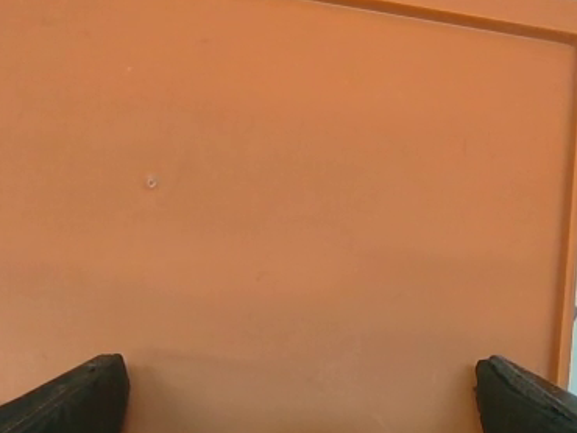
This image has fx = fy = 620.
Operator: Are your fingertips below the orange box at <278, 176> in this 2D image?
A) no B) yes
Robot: B)
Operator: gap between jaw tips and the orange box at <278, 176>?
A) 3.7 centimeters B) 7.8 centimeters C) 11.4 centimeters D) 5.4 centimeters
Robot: D)
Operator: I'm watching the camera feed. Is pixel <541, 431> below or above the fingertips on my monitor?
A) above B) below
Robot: B)
